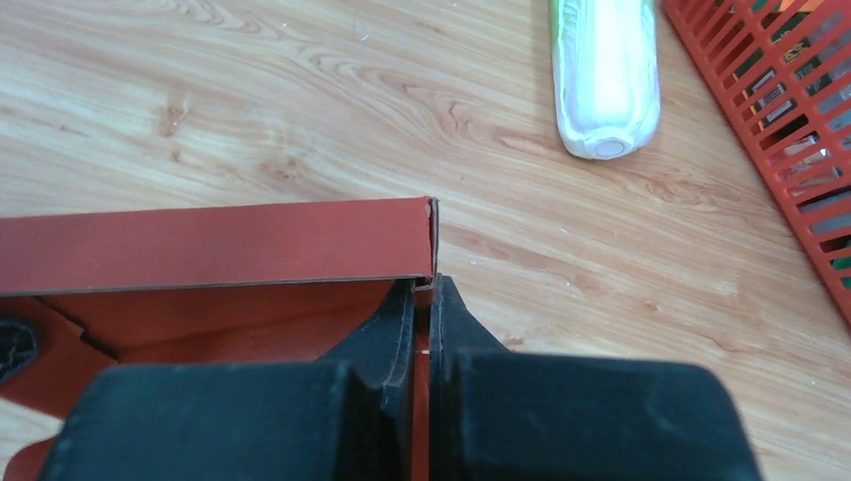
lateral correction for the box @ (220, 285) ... Left.
